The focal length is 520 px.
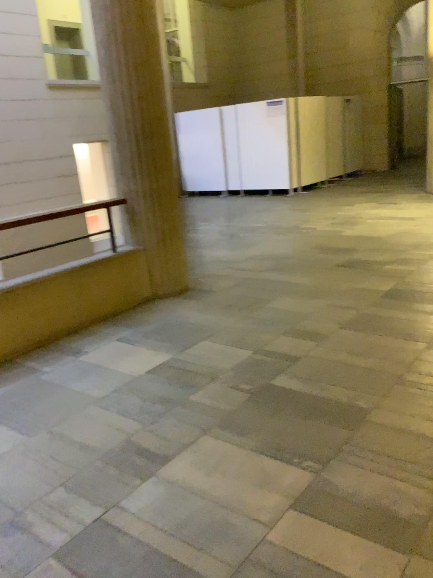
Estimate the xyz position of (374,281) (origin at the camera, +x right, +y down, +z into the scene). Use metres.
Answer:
(1.39, -0.07, 4.59)

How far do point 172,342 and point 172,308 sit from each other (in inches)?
28.8

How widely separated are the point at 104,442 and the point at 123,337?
1416mm

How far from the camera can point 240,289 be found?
186 inches

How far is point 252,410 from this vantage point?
2.70 meters

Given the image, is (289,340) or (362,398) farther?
(289,340)

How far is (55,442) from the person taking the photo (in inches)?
101

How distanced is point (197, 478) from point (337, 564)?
692 millimetres

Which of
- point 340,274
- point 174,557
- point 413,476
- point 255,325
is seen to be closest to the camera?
point 174,557

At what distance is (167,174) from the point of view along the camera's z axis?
15.0ft

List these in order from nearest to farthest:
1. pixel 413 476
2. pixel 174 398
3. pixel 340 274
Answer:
pixel 413 476, pixel 174 398, pixel 340 274

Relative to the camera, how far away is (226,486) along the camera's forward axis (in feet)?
7.03

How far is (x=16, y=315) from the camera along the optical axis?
370 cm

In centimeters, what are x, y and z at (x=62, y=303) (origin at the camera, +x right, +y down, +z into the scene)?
(-119, 11, 403)

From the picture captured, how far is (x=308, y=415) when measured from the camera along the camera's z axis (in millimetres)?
2601

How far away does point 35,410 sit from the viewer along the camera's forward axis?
2899 mm

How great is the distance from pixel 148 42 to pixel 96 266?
188cm

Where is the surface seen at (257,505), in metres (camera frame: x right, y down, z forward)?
(0.16, 0.83, 2.01)

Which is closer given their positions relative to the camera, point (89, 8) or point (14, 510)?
point (14, 510)

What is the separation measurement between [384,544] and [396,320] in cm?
216

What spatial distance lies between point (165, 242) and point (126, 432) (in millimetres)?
2373

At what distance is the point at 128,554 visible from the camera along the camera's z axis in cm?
184

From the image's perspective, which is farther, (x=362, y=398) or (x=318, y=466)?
(x=362, y=398)
